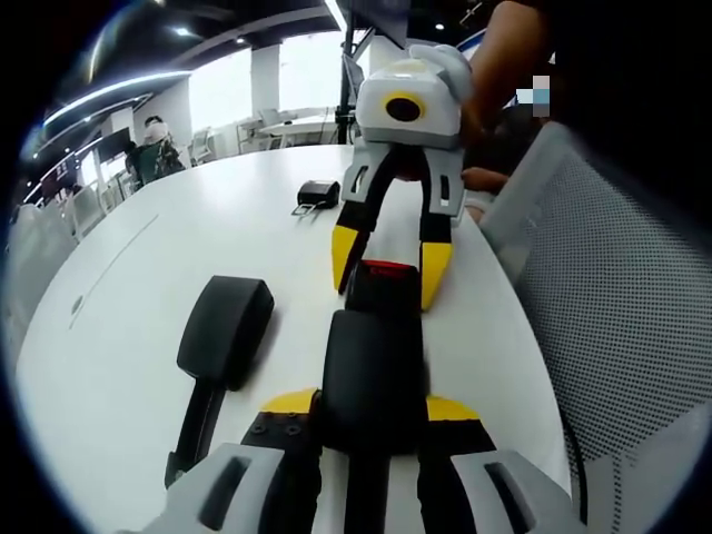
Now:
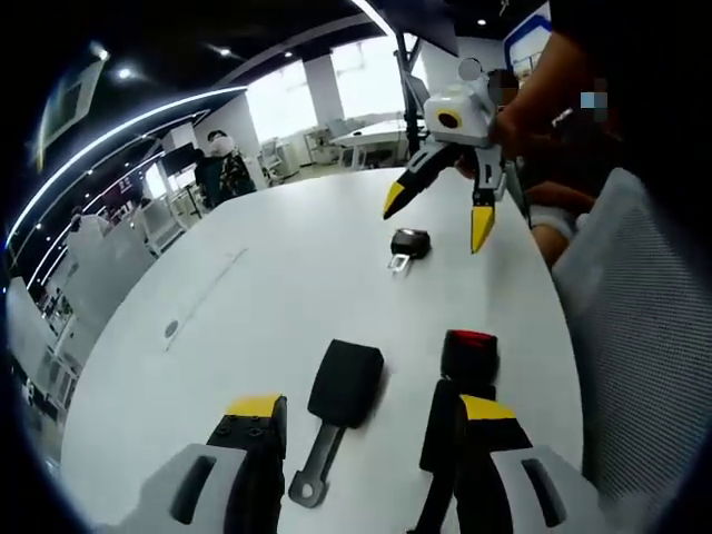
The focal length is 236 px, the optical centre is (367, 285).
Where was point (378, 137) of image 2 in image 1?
[309, 126]
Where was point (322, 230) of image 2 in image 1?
[232, 194]
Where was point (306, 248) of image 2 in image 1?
[213, 209]
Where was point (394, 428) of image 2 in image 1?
[289, 390]
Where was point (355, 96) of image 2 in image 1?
[294, 89]
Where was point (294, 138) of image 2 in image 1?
[226, 128]
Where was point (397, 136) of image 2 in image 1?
[325, 126]
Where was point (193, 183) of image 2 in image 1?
[123, 171]
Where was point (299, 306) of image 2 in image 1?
[194, 259]
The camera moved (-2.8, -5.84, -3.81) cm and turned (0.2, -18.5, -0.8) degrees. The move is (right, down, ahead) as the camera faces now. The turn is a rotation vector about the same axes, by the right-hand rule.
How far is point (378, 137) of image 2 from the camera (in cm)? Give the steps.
Same point in image 1: (309, 126)
Lens distortion: too large to triangulate
Depth ≈ 163.9 cm
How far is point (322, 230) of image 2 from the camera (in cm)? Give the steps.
Same point in image 1: (232, 194)
Lens distortion: too large to triangulate
Depth ≈ 44.7 cm
